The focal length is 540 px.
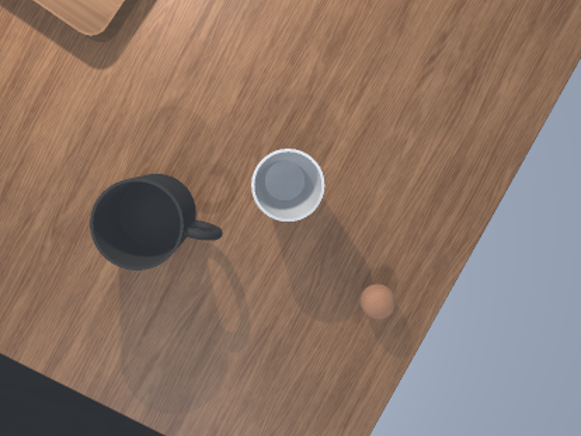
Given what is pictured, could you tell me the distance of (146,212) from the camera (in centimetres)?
61.9

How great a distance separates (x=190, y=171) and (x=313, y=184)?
0.147 m

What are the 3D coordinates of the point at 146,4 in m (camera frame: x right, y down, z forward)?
(-0.164, -0.242, 0.593)

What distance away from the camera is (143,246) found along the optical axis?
624 millimetres

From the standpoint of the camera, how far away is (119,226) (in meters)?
0.612

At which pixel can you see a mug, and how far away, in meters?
(146,222), 0.620 meters

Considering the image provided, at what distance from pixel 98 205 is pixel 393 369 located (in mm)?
392

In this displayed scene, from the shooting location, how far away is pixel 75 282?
0.629 metres

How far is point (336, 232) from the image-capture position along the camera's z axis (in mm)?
638

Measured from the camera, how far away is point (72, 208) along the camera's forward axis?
61.8cm

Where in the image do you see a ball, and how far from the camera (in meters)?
(378, 302), 0.611 meters

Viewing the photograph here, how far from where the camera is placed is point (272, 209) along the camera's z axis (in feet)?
1.875

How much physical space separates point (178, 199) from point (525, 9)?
454 mm

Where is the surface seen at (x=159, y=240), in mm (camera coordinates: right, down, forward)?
(-152, 26, 624)

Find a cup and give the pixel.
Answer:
[288, 185]

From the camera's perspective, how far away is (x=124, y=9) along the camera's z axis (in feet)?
1.868
